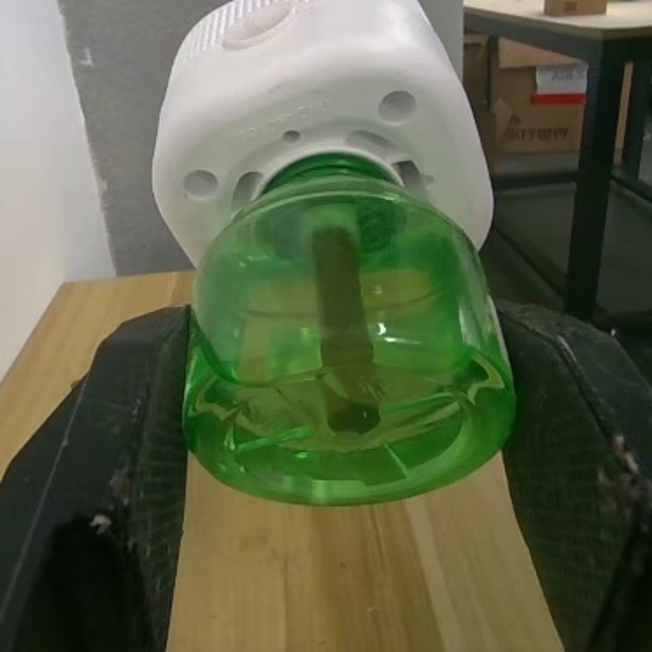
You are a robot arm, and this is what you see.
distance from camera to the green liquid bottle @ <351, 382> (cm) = 8
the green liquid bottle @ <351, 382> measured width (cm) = 4
